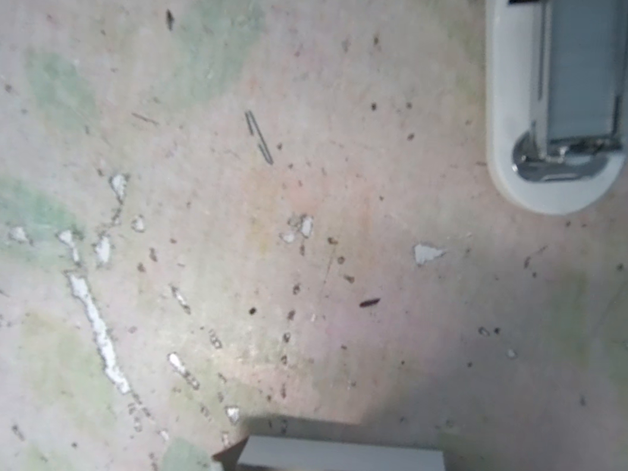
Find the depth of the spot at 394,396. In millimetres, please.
~99 mm

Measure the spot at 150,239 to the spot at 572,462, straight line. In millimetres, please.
~120 mm

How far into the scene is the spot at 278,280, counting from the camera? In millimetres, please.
~102 mm

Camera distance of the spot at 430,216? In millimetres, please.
~93 mm

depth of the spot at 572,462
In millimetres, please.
~90 mm

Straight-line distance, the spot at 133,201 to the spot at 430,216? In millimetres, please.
~73 mm

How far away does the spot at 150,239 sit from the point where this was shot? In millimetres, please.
~108 mm

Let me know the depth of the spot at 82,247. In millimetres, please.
~113 mm

